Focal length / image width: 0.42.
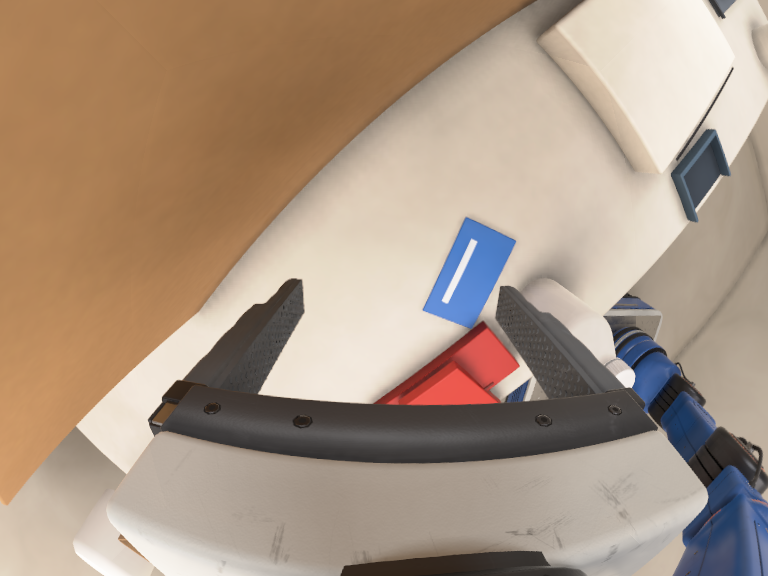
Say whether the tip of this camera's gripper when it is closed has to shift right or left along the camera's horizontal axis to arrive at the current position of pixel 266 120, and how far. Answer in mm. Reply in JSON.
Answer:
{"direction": "left", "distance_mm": 61}

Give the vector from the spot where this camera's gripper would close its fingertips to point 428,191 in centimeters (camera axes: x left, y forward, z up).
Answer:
(-3.6, 12.4, 11.1)

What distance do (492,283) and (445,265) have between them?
6.2 cm

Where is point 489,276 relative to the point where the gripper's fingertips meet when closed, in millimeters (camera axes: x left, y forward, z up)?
(-111, 152, 21)

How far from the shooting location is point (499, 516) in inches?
1.73

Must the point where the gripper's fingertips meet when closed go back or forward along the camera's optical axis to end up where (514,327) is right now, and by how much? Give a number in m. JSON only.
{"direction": "back", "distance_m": 0.032}

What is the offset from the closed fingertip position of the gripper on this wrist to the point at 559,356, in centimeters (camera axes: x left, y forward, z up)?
(-6.3, -8.7, -2.2)

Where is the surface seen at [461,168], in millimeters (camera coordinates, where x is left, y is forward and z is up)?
(-83, 322, 128)

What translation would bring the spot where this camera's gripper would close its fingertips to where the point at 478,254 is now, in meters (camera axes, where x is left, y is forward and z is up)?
(-0.095, 0.143, 0.045)

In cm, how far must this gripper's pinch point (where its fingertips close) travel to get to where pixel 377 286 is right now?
16.2

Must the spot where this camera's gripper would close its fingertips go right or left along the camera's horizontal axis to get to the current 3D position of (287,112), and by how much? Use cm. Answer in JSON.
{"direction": "left", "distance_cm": 5.5}

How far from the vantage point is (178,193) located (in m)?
0.103

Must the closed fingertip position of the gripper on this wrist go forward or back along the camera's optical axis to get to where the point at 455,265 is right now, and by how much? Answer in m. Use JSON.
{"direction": "forward", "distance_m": 0.148}

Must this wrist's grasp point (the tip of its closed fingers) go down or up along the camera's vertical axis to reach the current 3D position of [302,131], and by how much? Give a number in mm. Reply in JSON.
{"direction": "up", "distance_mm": 97}

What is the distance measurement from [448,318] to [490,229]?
0.380 feet

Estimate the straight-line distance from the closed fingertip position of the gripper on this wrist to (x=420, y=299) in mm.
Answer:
168

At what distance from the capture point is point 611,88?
233 mm

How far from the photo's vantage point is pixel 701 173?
0.985 ft

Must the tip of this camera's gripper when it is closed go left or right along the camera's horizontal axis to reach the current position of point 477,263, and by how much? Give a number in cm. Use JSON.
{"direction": "right", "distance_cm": 9.5}
